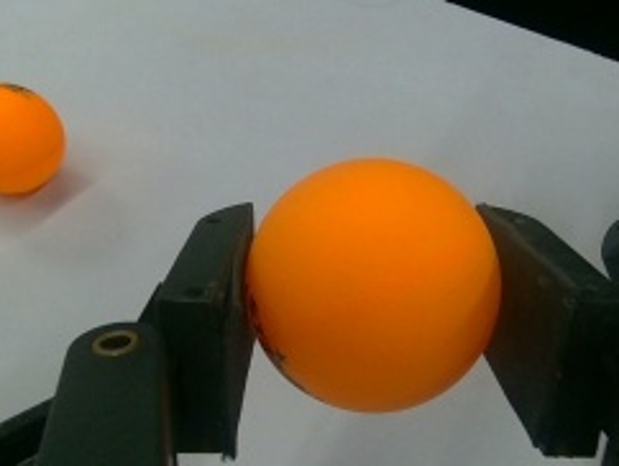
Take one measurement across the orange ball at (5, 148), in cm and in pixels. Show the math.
Real span ≈ 3.8 cm
Opposite edges: (5, 85), (5, 193)
Apparent span = 193 − 85 = 108 px
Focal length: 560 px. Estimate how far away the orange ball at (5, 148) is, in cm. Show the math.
Distance = focal length × real span / apparent span = 560 × 3.8 / 108 = 19.7 cm
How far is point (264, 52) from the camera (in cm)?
30.2
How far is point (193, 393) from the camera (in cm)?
7.8
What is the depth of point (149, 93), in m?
0.27
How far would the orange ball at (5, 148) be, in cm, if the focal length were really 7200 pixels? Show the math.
Distance = focal length × real span / apparent span = 7200 × 3.8 / 108 = 253.3 cm
